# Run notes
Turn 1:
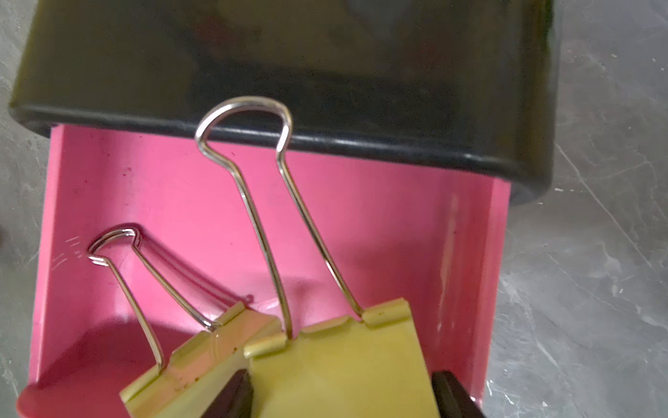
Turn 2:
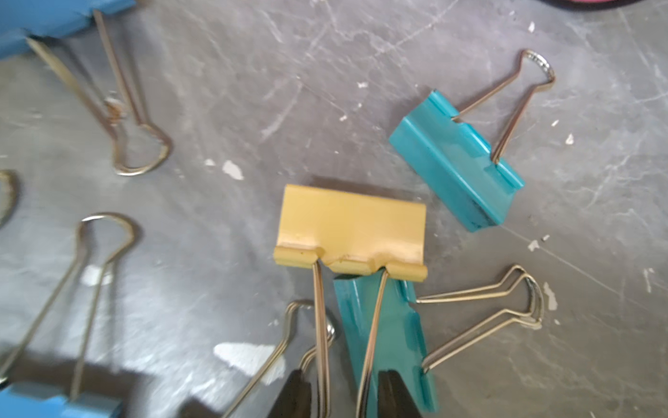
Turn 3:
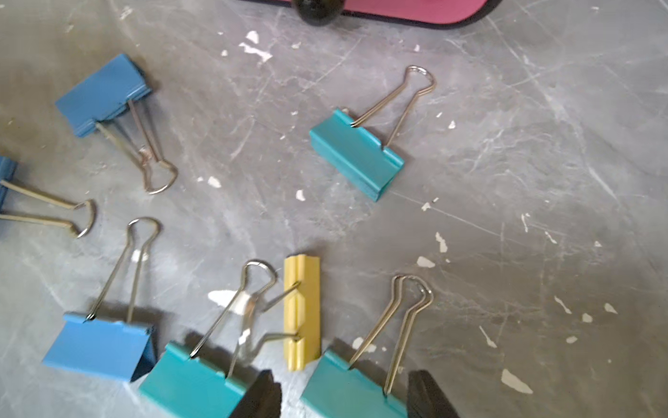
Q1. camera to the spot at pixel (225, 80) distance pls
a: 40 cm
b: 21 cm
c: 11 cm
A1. b: 21 cm

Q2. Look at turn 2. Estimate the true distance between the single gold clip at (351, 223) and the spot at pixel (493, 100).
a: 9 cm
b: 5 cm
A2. a: 9 cm

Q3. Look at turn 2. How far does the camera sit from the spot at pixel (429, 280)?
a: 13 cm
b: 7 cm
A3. a: 13 cm

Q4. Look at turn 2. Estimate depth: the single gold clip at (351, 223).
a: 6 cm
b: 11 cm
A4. b: 11 cm

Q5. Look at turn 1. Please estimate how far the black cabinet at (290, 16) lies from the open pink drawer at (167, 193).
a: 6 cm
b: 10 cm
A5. b: 10 cm

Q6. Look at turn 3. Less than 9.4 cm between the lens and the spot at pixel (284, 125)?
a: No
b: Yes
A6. a: No

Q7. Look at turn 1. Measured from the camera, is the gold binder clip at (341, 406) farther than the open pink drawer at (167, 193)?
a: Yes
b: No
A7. b: No

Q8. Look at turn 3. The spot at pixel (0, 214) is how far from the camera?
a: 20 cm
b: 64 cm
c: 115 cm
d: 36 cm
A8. a: 20 cm

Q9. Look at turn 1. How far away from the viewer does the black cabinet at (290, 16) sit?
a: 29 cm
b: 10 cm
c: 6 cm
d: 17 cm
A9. b: 10 cm

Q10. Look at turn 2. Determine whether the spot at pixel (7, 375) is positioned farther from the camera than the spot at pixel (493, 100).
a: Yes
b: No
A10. b: No

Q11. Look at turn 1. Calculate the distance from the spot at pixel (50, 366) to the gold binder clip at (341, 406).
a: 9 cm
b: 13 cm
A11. b: 13 cm

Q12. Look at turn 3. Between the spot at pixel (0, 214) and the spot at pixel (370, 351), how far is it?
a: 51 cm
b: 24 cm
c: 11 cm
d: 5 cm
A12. b: 24 cm

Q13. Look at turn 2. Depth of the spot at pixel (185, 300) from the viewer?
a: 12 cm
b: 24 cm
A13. a: 12 cm

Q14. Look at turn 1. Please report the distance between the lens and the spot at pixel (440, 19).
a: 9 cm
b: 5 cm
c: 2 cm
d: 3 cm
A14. a: 9 cm

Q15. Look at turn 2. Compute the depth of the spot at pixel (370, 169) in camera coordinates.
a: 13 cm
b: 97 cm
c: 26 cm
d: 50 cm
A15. a: 13 cm

